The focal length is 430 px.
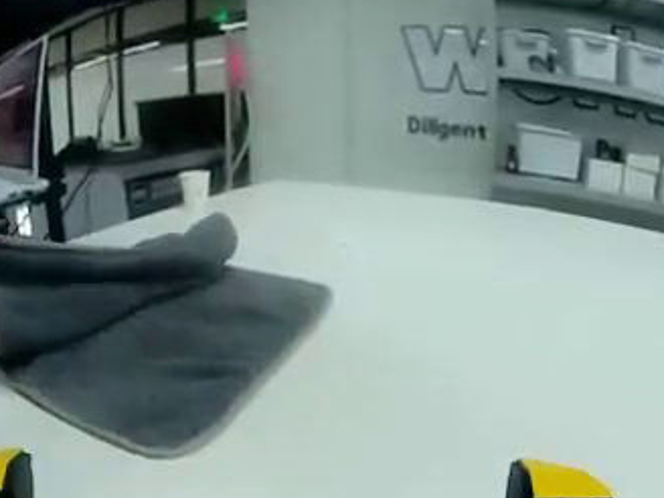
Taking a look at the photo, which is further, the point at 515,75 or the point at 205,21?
the point at 205,21

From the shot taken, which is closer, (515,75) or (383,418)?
(383,418)

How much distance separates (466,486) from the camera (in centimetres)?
23.2

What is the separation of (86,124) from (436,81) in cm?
390.5

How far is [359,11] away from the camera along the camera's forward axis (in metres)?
2.625

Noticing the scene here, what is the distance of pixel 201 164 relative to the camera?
2707 millimetres

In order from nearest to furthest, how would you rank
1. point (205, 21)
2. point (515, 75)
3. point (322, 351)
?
point (322, 351) < point (515, 75) < point (205, 21)

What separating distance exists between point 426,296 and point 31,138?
62.3 centimetres

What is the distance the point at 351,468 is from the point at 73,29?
18.189 ft

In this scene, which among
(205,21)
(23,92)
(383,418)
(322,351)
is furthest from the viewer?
(205,21)

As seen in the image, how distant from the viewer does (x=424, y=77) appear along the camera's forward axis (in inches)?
104.26

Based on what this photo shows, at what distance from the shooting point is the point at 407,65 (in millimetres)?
2653

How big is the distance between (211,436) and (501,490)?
0.198 metres

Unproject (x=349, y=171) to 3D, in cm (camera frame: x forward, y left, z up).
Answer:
(297.9, -12.9, 54.5)

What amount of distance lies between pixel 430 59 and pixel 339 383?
8.921 ft

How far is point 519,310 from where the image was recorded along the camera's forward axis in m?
0.486

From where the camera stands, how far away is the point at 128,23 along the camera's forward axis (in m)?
3.713

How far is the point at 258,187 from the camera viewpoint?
125.1cm

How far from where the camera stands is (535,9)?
2203 millimetres

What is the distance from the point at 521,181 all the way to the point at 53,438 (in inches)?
92.11

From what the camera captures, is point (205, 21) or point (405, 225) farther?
point (205, 21)

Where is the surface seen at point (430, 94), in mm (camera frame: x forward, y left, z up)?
(2667, -678, 1019)

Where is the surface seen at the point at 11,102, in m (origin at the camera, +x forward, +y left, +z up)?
(0.589, 0.574, 0.286)
